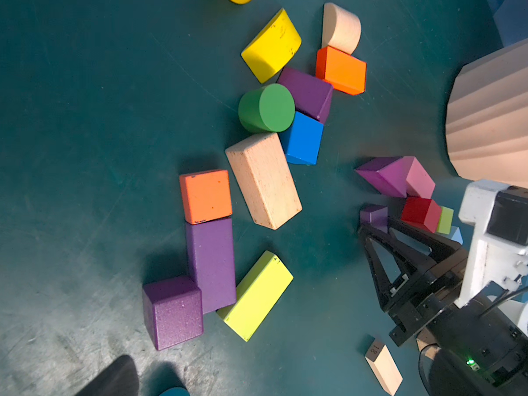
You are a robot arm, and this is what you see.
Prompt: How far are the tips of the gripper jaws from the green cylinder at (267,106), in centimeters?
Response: About 14.5 cm from the green cylinder at (267,106).

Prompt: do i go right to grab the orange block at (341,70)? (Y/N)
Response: Y

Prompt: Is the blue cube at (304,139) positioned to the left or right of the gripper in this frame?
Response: That's right.

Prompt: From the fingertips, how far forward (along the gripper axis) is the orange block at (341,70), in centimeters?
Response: 20.7 cm along the approach axis.

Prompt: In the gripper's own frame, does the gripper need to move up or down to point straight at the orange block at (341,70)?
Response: Shift up.

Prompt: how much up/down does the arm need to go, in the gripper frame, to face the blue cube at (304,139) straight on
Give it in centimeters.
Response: Around 2.1 cm up, I think.

